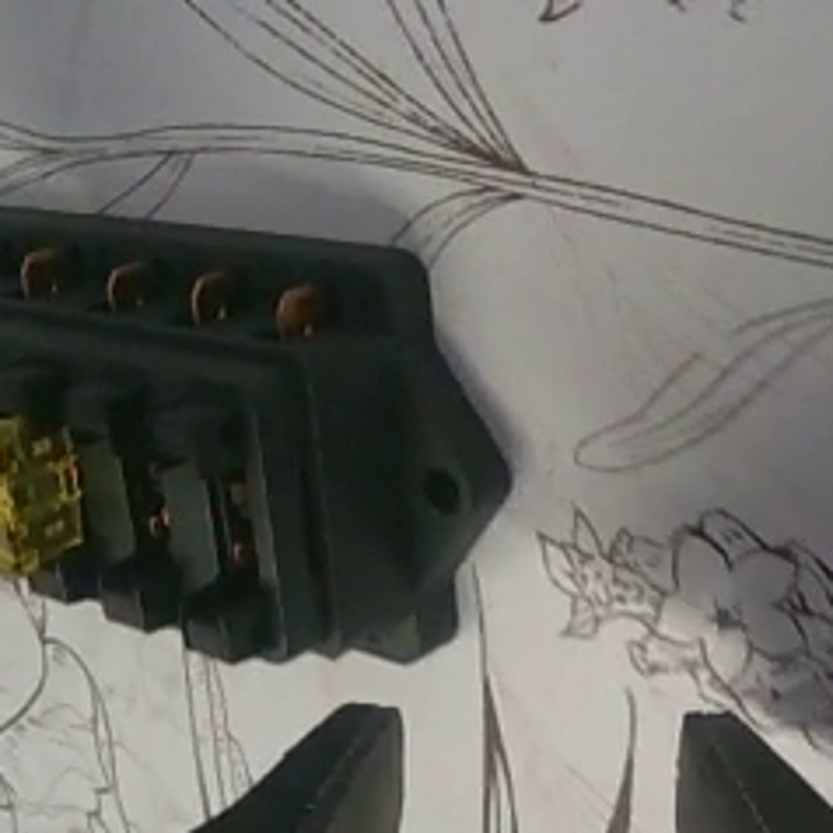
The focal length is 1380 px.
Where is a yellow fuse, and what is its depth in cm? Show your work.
Position in the image: (22, 467)
Opposite edges: (15, 418), (40, 570)
Size in pixels = √((40 − 15)² + (570 − 418)²) = 154 px
Real size ≈ 1.9 cm
Distance = focal length × real size / size in pixels = 1380 × 1.9 / 154 = 17.0 cm
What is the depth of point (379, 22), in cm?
15.3
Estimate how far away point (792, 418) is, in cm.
14.2
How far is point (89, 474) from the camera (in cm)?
16.7
